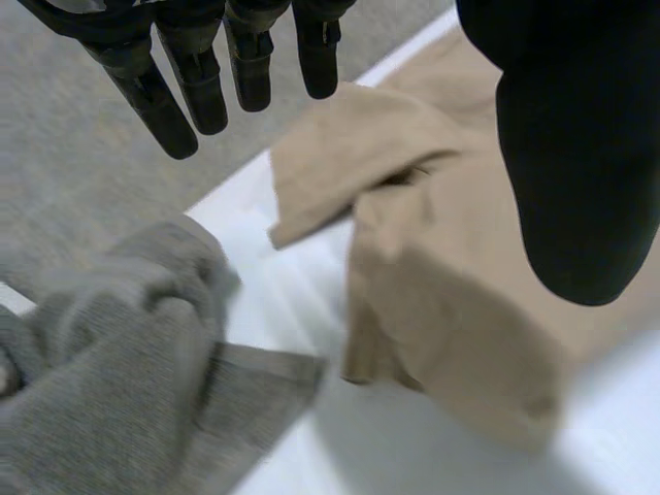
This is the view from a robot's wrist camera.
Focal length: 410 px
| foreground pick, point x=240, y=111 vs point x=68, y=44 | point x=68, y=44 |
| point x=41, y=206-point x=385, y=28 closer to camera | point x=41, y=206 |
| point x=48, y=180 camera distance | 549 millimetres |
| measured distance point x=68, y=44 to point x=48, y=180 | 179 millimetres |
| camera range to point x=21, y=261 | 575 millimetres |
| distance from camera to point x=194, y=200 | 637 millimetres |
